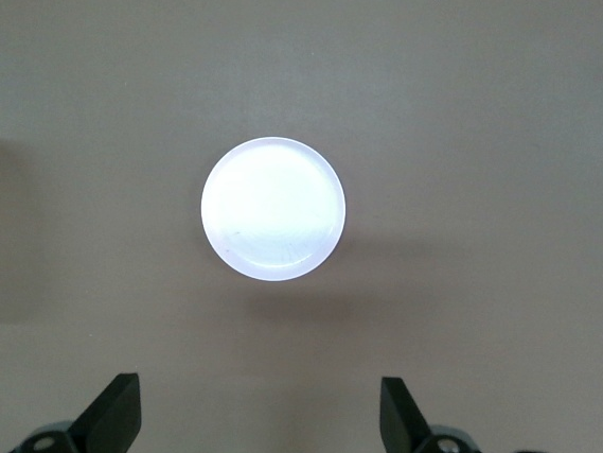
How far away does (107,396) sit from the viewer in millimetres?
126

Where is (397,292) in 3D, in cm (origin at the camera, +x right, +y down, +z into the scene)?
(13.1, 8.9, 55.8)

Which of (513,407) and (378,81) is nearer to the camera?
(378,81)

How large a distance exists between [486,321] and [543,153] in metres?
0.233

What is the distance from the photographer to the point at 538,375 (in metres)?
0.575

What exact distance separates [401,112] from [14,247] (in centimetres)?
55.3

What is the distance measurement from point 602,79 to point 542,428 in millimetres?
478

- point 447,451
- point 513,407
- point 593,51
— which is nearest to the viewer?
point 447,451

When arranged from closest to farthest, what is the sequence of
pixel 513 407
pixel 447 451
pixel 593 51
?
pixel 447 451, pixel 593 51, pixel 513 407

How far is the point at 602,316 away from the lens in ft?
1.842

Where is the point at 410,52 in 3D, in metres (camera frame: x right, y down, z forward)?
(0.134, -0.214, 0.513)

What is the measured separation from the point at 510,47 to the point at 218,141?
37.9 centimetres

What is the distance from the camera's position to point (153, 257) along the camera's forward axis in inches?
21.83

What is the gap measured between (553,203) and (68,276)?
66.1cm

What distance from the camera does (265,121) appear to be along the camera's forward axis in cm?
52.6

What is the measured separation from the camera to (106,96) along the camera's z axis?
52.2 cm

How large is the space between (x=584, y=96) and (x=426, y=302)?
0.325m

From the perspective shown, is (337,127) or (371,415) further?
(371,415)

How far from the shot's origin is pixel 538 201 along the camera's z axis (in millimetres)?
539

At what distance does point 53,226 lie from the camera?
549 mm

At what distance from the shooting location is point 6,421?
0.596 meters

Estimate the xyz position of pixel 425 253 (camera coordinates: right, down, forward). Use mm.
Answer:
(165, 35, 550)
